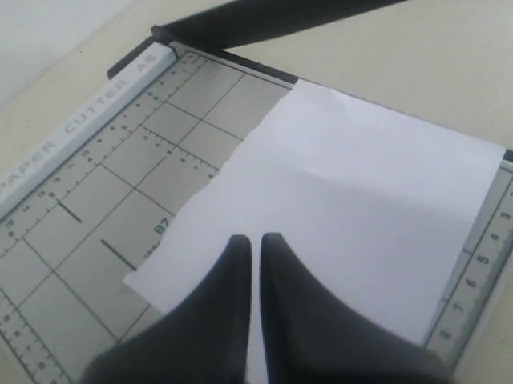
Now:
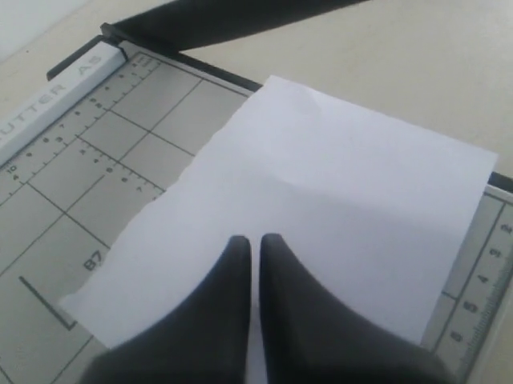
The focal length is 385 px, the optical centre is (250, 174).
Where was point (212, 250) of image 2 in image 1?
[261, 216]
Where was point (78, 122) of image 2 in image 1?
[139, 113]
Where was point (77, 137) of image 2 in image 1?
[139, 125]
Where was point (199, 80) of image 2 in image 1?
[242, 74]
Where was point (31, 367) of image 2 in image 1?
[117, 309]
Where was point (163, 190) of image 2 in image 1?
[216, 168]
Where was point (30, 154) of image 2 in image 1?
[100, 140]
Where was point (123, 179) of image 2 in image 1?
[182, 160]
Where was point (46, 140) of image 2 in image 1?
[112, 128]
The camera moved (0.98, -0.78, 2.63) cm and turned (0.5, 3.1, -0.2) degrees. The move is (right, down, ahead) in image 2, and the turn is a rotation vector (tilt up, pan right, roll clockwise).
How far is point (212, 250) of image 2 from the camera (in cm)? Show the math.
In image 1: (261, 216)
Lens distortion: small
With the camera's turn undone = (261, 216) rotated by (-0.5, -3.1, 0.2) degrees = (240, 219)
Parallax in y = 219 - 250 = -31 px
Pixels from centre = 219 - 174 = 45 px
Depth = (focal length * move down - pixels from centre * move ahead) / parallax = (385 * (-0.78) - 45 * 2.63) / (-31) = (-300.3 - 118.35) / (-31) = -418.65 / (-31) = 13.5 cm
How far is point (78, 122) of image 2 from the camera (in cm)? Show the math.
In image 1: (139, 113)
Lens distortion: small
With the camera's turn undone = (139, 113) rotated by (-0.5, -3.1, 0.2) degrees = (116, 115)
Parallax in x = 116 - 78 = 38 px
Pixels from centre = 116 - 250 = -134 px
Depth = (focal length * move right - pixels from centre * move ahead) / parallax = (385 * 0.98 - (-134) * 2.63) / 38 = (377.3 - (-352.42)) / 38 = 729.72 / 38 = 19.2 cm
